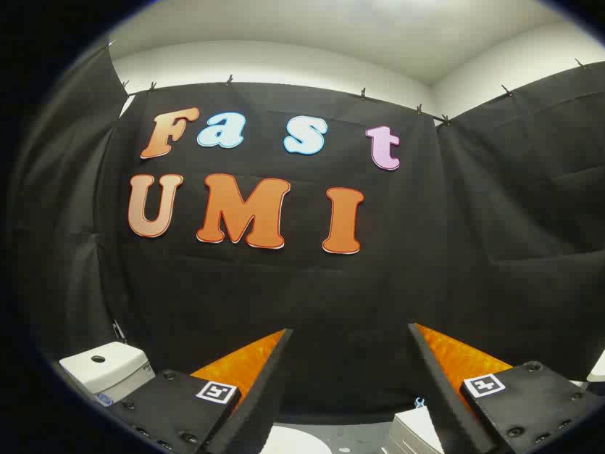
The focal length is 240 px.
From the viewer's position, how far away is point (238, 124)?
114.6cm

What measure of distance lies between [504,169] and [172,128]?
71.62 inches

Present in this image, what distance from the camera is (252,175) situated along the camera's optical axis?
109.2 centimetres

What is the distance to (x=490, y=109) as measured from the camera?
0.869 m

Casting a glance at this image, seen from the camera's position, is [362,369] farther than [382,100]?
No

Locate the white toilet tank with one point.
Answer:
(100,370)

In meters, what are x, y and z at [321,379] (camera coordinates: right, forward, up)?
(0.050, 0.947, -0.863)

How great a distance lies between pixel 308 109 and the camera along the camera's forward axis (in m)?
1.220

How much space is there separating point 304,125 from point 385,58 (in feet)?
6.348

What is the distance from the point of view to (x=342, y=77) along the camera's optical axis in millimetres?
1891

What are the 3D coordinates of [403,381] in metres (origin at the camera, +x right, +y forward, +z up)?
(0.506, 0.950, -0.985)

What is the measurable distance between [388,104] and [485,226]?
1072 millimetres

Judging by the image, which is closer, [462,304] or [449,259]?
[462,304]

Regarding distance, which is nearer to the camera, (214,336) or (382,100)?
(214,336)

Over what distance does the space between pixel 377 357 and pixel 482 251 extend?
816 millimetres

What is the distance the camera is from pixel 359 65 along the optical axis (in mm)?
1970

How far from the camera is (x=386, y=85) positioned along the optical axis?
1.945 m

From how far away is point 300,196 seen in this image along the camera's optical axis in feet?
3.611
